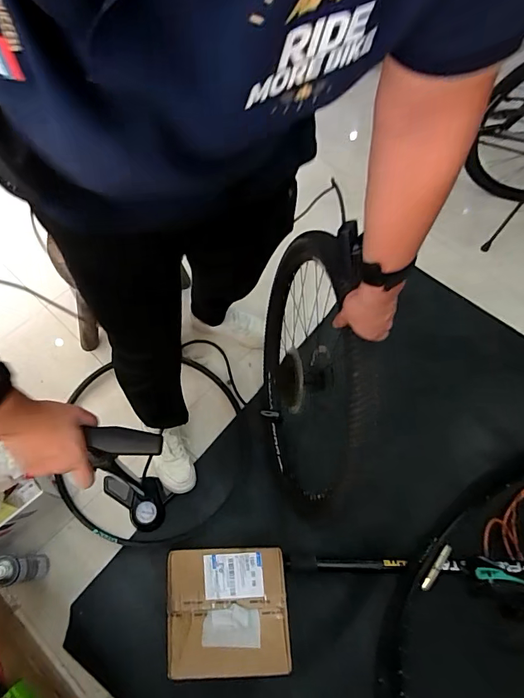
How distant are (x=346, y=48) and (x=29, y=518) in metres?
1.188

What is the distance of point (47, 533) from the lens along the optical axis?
1035mm

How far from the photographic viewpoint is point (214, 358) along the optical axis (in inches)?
53.10

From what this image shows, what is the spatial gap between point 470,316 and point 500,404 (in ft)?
1.171

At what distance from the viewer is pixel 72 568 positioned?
40.89 inches

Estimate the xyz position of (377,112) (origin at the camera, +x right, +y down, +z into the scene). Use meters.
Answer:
(0.093, -0.198, 0.397)

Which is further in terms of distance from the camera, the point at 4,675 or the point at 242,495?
the point at 242,495

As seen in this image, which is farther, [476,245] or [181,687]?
[476,245]

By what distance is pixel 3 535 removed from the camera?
3.129 feet

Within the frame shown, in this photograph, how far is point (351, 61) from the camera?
0.835ft

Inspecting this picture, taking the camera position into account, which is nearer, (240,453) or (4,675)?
(4,675)

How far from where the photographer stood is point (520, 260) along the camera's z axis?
1780 mm

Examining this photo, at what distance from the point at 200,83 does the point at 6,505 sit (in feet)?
3.900

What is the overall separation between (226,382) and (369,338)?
2.302ft

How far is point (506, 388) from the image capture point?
154.7cm

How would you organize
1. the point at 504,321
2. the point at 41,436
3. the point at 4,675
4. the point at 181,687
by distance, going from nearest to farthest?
the point at 41,436 → the point at 4,675 → the point at 181,687 → the point at 504,321

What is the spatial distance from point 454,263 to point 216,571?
4.642 ft

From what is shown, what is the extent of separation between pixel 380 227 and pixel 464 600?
1.050 meters

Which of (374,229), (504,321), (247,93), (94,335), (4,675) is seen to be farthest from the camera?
(504,321)

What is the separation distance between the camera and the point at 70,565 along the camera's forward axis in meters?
1.039

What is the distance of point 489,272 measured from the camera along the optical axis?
1.751 m

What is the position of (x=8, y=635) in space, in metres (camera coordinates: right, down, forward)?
(-0.614, 0.697, 0.877)

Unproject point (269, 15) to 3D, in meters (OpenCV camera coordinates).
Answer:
(0.000, -0.149, 0.207)
